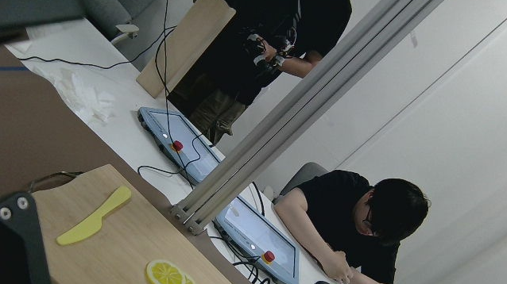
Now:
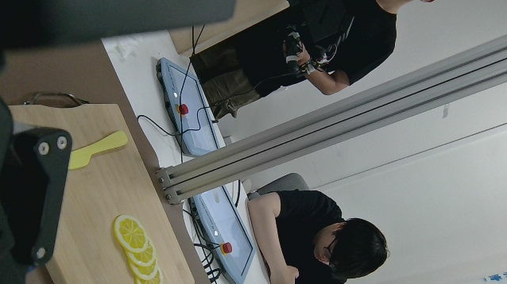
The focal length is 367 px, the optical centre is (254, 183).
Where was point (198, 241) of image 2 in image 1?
[238, 260]
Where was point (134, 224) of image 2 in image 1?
[166, 265]
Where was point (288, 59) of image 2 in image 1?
[255, 61]
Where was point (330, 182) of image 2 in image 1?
[348, 157]
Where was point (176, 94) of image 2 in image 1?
[165, 135]
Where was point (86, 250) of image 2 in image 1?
out of view
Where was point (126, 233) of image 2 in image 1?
[161, 276]
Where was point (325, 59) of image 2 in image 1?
[289, 45]
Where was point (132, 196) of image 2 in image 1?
[154, 241]
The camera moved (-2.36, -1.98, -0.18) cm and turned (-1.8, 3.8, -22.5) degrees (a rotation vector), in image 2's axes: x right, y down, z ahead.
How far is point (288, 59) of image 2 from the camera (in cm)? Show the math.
Same point in image 1: (255, 61)
Lens distortion: small
Without the rotation = (255, 61) rotated by (1.8, -3.8, 22.5) degrees = (280, 54)
Shift in x = 280 - 288 = -8 px, too small to triangulate
Depth by eye: about 119.5 cm
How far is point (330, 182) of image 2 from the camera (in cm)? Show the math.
Same point in image 1: (348, 157)
Lens distortion: small
Without the rotation = (348, 157) rotated by (1.8, -3.8, 22.5) degrees = (328, 179)
Shift in y = 179 - 182 = -3 px, too small to triangulate
Depth by eye: about 255.7 cm
